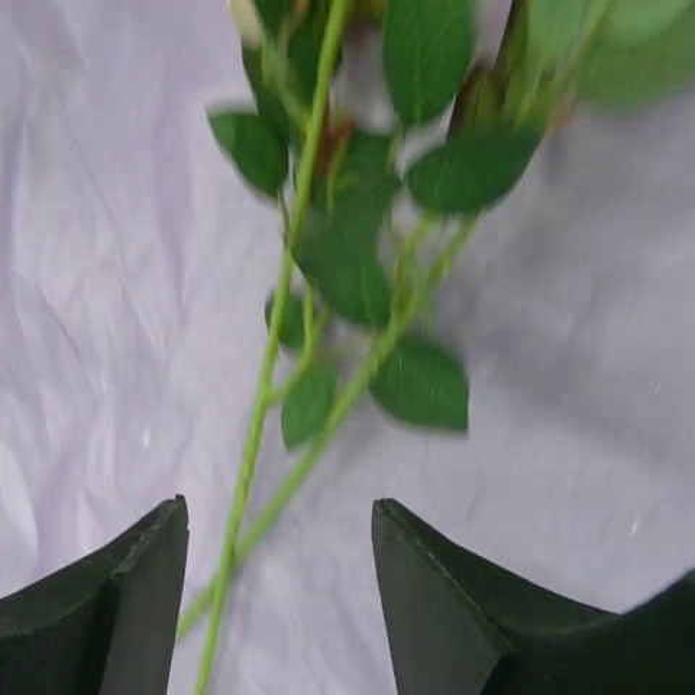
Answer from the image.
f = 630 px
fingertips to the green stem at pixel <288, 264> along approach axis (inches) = 4.1
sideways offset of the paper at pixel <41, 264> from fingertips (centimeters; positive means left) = +12.2
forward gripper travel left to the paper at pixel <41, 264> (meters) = 0.187
